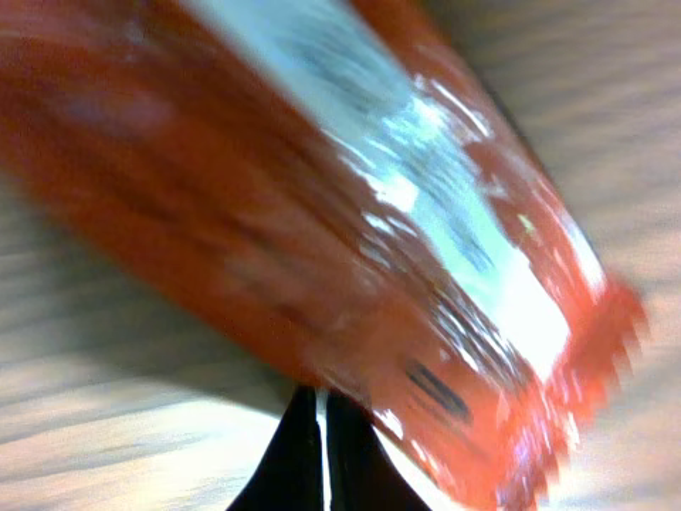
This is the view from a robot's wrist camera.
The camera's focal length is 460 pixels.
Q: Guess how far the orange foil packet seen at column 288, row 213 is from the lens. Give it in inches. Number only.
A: 3.1
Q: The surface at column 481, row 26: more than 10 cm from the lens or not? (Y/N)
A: N
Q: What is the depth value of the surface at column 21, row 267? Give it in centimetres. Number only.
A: 7.4
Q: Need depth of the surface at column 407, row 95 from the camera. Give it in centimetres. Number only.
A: 7.3
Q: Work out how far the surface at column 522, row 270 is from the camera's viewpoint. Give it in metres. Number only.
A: 0.089
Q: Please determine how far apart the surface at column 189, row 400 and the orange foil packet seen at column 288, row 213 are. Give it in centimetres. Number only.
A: 4.4
